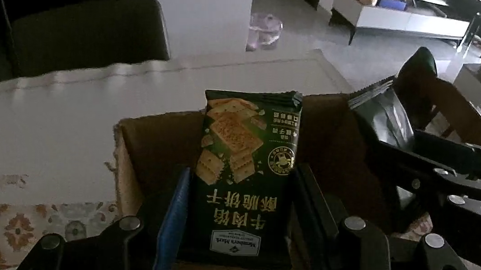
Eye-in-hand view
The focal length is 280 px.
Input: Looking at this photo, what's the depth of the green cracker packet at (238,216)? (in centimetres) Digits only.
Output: 10.8
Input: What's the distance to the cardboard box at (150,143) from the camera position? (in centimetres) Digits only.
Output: 23.0
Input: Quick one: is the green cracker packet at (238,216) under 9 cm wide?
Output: yep
